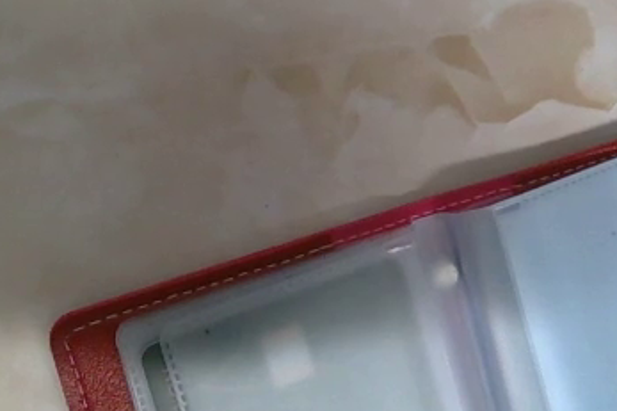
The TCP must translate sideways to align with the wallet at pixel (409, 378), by 1in to the right.
